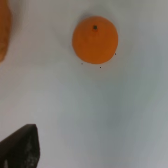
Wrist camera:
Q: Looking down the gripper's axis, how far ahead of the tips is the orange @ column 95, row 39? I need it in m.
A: Approx. 0.236 metres
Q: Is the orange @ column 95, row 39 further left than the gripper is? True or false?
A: True
